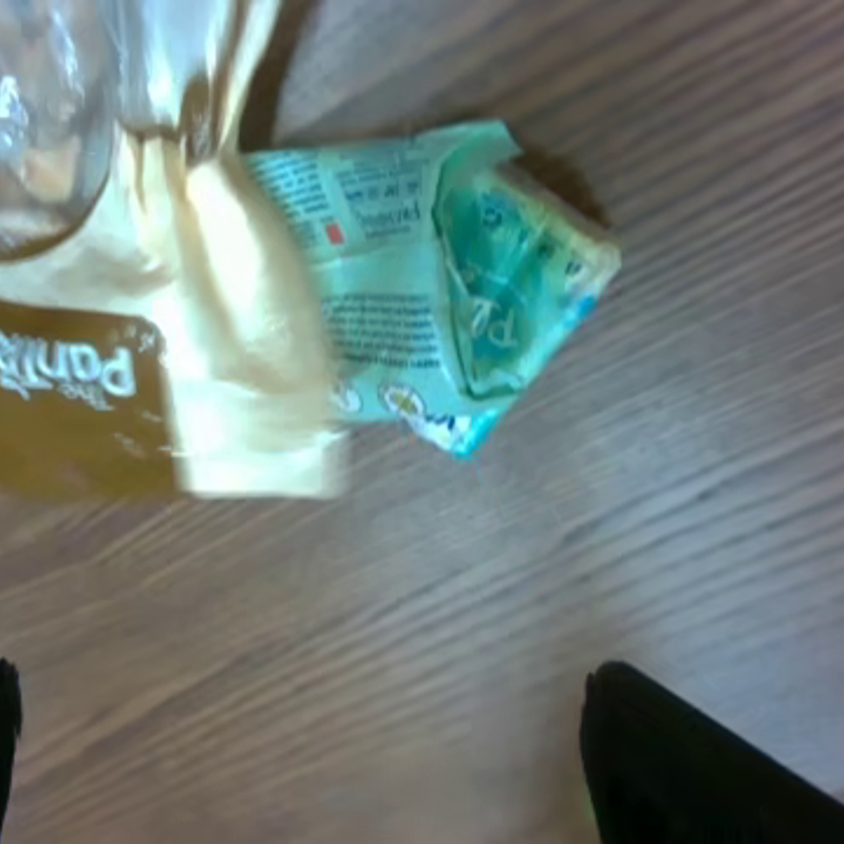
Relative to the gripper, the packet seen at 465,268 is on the right.
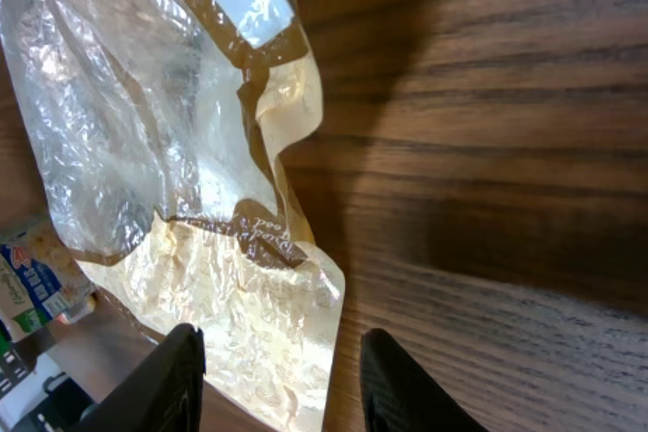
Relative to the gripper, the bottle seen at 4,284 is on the left.
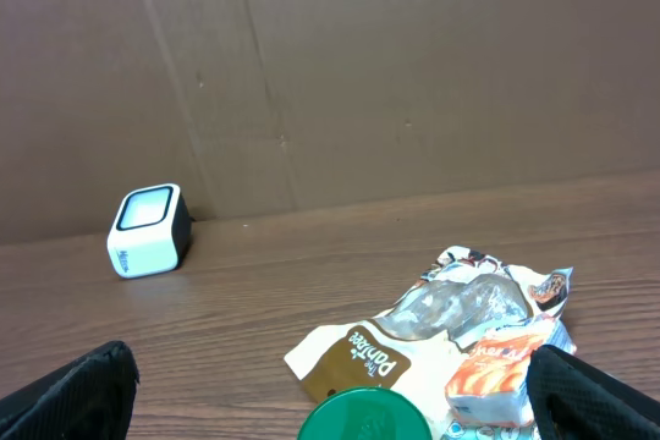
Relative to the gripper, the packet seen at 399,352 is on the right.
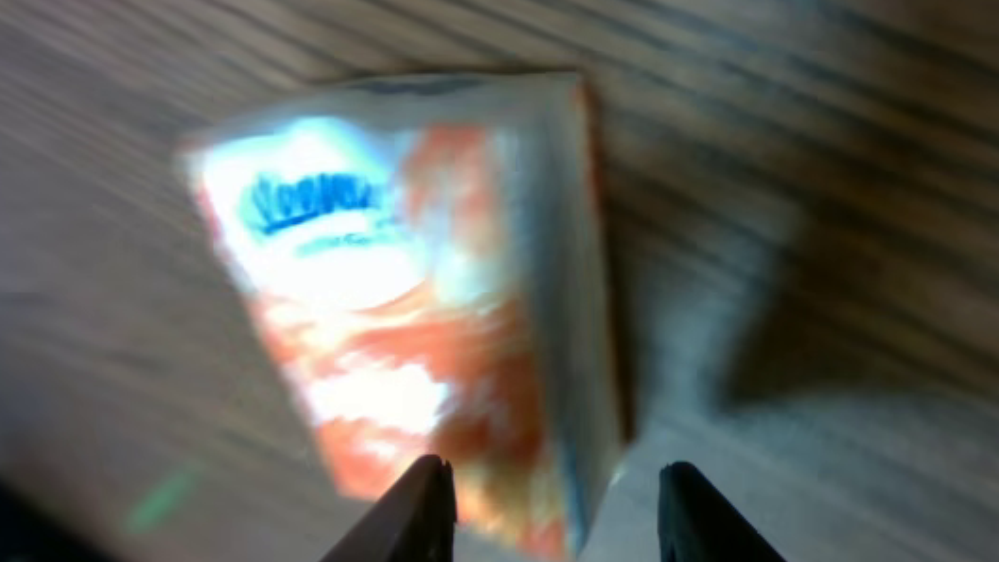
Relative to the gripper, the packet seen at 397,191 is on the left.
